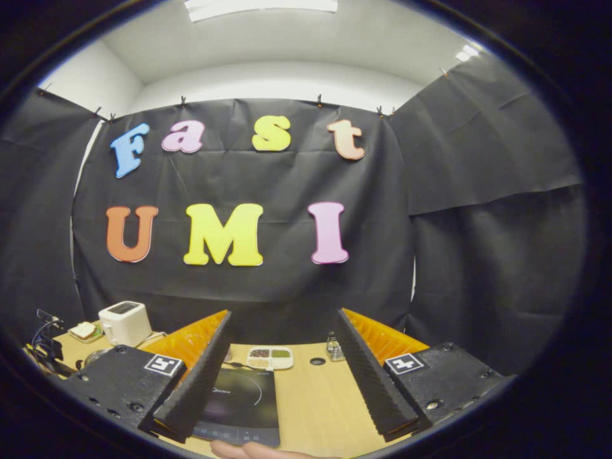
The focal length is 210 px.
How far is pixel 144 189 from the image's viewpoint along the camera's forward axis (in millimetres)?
744

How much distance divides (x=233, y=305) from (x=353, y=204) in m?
0.73

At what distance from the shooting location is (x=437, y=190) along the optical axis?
74.0cm

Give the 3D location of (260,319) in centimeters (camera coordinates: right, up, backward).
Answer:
(-18.7, -44.0, -79.5)

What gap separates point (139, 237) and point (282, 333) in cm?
83.3

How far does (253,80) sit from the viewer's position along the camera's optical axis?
961 millimetres

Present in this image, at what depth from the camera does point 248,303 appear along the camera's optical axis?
2.587ft

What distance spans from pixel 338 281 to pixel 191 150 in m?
0.99

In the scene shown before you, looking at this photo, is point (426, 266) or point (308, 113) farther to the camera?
point (308, 113)

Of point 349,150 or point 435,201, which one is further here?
point 349,150

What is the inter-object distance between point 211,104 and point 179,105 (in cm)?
20.6

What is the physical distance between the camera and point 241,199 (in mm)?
873

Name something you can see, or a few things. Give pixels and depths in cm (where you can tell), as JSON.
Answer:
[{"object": "small sectioned dish", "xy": [270, 357], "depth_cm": 56.0}, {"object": "bench", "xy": [317, 401]}, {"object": "induction cooktop", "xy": [244, 405]}, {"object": "toaster", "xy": [125, 322], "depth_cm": 41.4}, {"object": "plain white ceiling", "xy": [279, 51]}]

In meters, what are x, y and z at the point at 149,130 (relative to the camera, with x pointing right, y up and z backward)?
(-0.834, 0.641, -0.752)

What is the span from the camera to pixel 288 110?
0.97 meters

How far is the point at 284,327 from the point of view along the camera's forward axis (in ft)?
2.69

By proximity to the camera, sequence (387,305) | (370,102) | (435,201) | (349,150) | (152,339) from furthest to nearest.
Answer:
(370,102)
(349,150)
(387,305)
(435,201)
(152,339)

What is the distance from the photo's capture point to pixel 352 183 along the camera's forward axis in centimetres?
94.4
